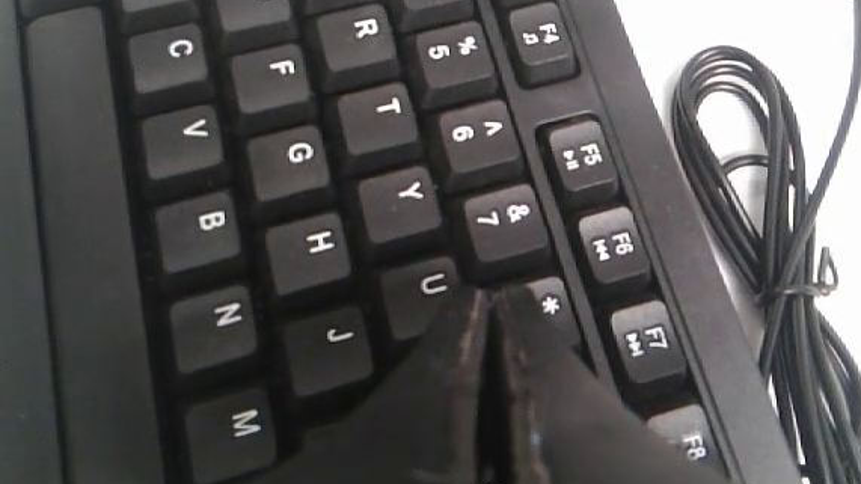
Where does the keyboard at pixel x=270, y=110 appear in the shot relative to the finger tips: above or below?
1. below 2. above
2
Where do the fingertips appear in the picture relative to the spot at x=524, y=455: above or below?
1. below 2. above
2
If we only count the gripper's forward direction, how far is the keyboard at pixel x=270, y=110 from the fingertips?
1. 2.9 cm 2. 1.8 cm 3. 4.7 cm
3
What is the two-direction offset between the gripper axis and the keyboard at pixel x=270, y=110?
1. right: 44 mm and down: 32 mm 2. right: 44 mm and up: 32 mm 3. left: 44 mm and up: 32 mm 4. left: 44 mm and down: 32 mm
3
